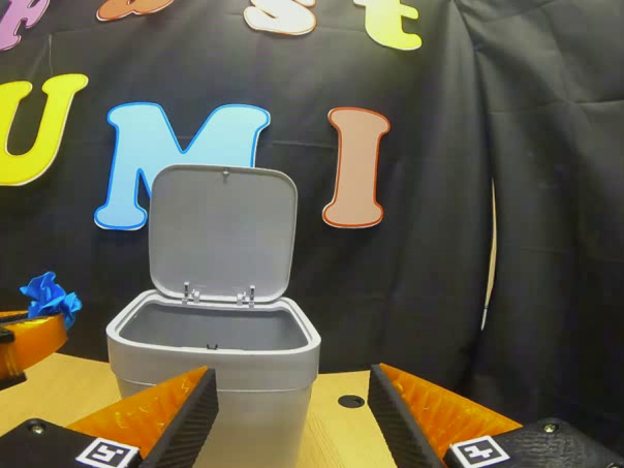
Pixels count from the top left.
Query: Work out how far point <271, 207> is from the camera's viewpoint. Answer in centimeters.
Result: The depth is 42.6 cm.
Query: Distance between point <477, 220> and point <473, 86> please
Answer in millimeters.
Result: I get 415 mm.
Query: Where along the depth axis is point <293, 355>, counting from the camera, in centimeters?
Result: 26.5 cm, roughly.
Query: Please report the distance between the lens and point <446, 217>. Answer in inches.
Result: Roughly 30.6 in.
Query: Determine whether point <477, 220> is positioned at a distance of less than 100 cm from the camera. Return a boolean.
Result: true
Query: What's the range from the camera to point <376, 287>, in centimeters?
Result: Somewhere near 78.2 cm.
